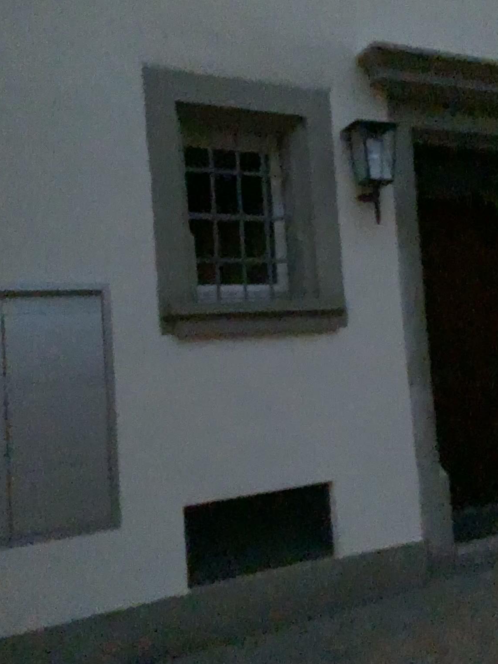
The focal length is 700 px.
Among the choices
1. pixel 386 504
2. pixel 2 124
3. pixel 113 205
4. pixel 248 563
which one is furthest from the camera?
pixel 386 504

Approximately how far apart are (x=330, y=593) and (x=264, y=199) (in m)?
2.00

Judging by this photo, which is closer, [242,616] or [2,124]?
[2,124]

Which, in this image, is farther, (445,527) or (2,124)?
(445,527)

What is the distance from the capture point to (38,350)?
2842mm

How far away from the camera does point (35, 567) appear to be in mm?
2792

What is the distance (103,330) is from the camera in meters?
2.97

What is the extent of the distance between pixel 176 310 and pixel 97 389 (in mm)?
483

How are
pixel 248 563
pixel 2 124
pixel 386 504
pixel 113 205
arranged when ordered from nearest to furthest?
pixel 2 124 < pixel 113 205 < pixel 248 563 < pixel 386 504

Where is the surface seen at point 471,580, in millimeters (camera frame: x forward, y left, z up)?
(3548, -1128, -1255)

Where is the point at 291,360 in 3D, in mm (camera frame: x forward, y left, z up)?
(3371, -205, -136)

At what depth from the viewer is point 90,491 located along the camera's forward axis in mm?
2915

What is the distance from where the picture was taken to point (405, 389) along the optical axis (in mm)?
3662

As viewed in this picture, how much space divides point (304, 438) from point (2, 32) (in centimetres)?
225

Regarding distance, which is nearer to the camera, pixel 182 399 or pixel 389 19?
pixel 182 399

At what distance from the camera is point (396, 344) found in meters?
3.66

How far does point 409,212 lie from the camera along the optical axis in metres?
3.71

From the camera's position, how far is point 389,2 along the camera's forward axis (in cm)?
376

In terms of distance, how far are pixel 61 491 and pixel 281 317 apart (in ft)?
4.11

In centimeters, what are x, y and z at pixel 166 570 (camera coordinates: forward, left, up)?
(303, 35, -102)

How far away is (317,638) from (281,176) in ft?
7.27

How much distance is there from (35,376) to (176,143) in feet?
4.11

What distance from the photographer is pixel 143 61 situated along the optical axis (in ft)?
10.3
